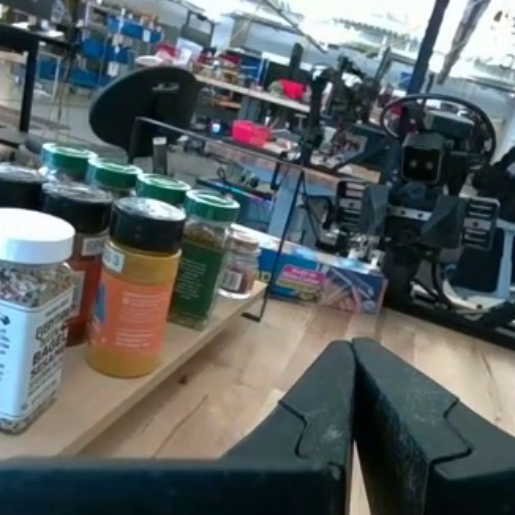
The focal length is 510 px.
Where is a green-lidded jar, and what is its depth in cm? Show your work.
Location: (210, 207)
Endpoints: (187, 325), (214, 194)
Size in the image = √((214 - 187)² + (325 - 194)²) = 134 px
True size ≈ 10.7 cm
Distance from the camera = focal length · true size / size in the image = 510 · 10.7 / 134 = 40.7 cm
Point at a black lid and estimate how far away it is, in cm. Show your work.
Location: (147, 220)
Endpoints: (111, 217), (182, 231)
Size in the image = √((182 - 111)² + (231 - 217)²) = 72 px
True size ≈ 4.1 cm
Distance from the camera = focal length · true size / size in the image = 510 · 4.1 / 72 = 29.0 cm
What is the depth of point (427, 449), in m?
0.063
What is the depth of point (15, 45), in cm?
305.4
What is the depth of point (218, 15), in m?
3.546
